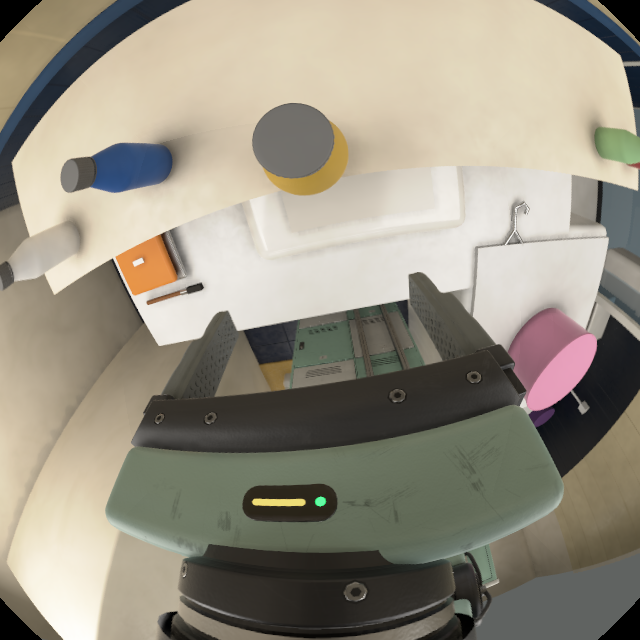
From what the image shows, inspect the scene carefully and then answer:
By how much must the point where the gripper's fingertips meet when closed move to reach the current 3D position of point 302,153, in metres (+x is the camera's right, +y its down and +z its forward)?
(-0.006, -0.060, -0.063)

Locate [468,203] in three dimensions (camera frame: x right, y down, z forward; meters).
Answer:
(0.464, -0.364, 0.647)

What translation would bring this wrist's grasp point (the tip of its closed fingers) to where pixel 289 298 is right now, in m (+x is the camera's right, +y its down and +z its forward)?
(-0.099, -0.062, 0.683)

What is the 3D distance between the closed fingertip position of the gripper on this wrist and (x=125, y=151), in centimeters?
26.3

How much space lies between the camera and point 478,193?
62.6 centimetres

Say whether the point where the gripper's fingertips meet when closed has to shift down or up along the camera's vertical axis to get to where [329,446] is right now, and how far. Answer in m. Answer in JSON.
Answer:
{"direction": "down", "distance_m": 0.036}

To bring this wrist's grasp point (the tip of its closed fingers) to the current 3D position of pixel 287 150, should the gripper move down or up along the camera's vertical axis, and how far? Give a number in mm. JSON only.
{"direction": "up", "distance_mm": 62}

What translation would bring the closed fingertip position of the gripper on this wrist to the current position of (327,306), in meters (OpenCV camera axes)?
(0.026, -0.037, 0.700)

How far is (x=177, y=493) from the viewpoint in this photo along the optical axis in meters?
0.04

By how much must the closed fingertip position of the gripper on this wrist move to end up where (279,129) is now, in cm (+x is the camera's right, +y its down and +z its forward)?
(-1.5, -7.0, -6.9)

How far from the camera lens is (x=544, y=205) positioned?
24.05 inches

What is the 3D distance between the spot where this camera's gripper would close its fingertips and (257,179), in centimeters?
22.6

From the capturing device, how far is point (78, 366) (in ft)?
3.81

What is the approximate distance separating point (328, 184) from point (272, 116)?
0.08 meters

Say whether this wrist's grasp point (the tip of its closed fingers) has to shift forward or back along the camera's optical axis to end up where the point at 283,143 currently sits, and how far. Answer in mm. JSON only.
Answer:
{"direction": "back", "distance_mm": 65}

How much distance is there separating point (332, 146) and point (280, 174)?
0.98 inches

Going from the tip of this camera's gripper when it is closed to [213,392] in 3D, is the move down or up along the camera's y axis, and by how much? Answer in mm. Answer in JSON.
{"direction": "down", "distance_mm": 45}

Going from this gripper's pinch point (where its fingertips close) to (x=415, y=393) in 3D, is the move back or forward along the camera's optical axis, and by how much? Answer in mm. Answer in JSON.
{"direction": "back", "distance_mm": 96}

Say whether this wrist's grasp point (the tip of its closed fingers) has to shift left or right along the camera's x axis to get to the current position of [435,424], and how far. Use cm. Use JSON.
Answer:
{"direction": "right", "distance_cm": 2.6}
